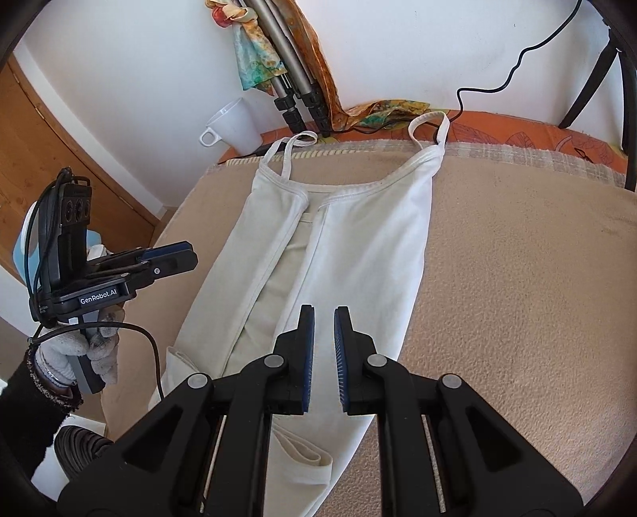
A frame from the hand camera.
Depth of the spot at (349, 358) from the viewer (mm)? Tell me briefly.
The camera is separated from the spot at (349, 358) by 82 mm.
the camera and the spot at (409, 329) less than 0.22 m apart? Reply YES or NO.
YES
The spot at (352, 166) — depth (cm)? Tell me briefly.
The spot at (352, 166) has a depth from the camera of 25 cm.
